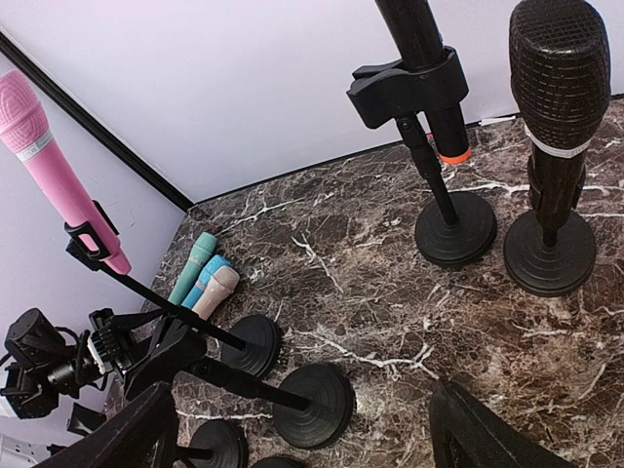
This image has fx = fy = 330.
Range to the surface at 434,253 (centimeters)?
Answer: The surface at 434,253 sits about 38.6 cm away.
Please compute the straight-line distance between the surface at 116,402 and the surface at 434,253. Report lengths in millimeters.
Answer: Around 732 mm, point to point.
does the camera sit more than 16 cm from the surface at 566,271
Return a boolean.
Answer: true
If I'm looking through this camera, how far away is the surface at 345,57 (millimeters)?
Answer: Around 477 mm.
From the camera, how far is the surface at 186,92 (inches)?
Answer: The camera is 24.4 in from the surface at 186,92.
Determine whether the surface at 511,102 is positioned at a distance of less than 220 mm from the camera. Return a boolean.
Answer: false
